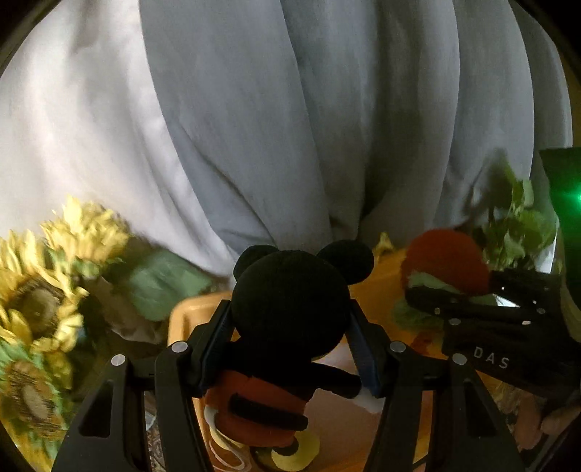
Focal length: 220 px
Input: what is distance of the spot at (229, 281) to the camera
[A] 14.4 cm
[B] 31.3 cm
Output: [B] 31.3 cm
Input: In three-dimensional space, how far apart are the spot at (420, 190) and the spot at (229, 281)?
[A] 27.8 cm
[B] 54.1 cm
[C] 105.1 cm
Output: [A] 27.8 cm
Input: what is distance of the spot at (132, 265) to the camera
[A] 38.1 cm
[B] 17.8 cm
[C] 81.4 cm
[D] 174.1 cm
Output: [B] 17.8 cm
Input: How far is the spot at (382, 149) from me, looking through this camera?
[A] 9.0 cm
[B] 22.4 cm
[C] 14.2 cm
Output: [B] 22.4 cm
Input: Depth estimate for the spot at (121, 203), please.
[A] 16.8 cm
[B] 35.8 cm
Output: [A] 16.8 cm
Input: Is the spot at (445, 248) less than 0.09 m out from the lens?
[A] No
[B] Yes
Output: [A] No
